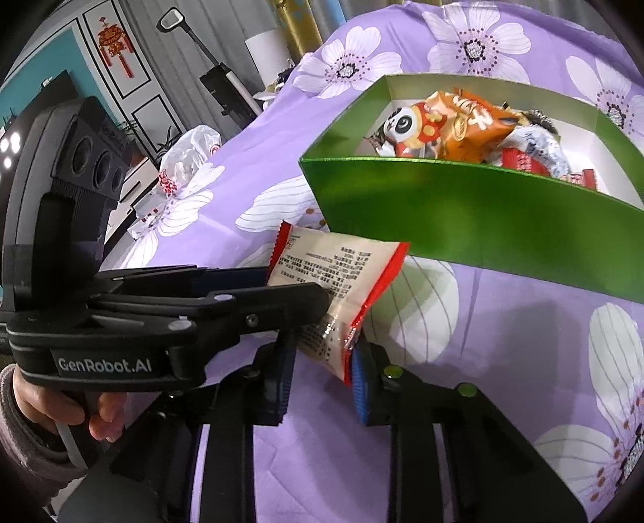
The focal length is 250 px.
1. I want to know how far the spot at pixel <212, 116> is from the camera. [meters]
1.515 m.
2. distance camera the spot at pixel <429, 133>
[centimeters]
11.8 cm.
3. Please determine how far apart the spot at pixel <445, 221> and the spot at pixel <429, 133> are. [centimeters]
5.3 cm.
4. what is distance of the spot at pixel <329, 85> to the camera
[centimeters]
43.4 cm.
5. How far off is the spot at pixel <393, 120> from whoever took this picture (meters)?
0.135 m.
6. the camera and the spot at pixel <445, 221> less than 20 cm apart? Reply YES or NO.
YES.
